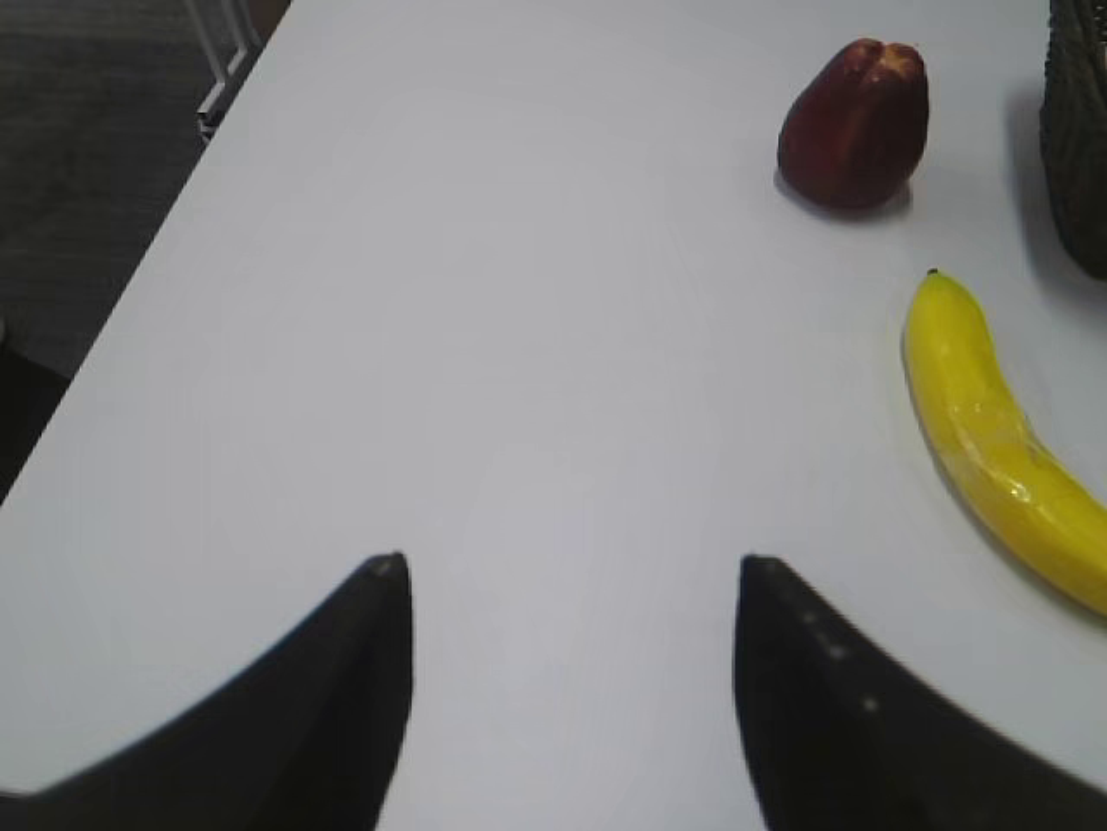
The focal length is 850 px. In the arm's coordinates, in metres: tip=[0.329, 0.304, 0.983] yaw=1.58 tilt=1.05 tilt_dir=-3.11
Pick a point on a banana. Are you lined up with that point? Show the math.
Banana: at (1004, 450)
Going straight down, the gripper lands: below the image
Error right in the image ~ 0.162 m
Error up in the image ~ 0.142 m
Image right, in the arm's axes = (cos(yaw), sin(yaw)) = (cos(1.58), sin(1.58)) = (-0.009, 1.000)
Image up, in the arm's axes = (-sin(yaw), cos(yaw)) = (-1.000, -0.009)
Move = error right * image right + error up * image up = 0.162 * (-0.009, 1.000) + 0.142 * (-1.000, -0.009) = (-0.143, 0.161) m
New position = tip + move = (0.329, 0.304) + (-0.143, 0.161) = (0.186, 0.465) m
Distance to move = sqrt((-0.143)**2 + 0.161**2) = 0.215 m
Lined up (within 0.02 m)? 0.215 >= 0.02, so no
